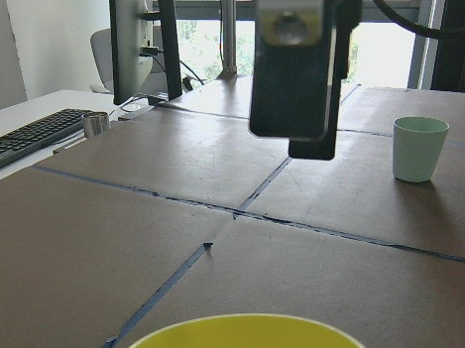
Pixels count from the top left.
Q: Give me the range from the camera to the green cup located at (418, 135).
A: I'd say 25.4 inches.
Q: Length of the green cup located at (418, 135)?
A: Maybe 4.0 inches.
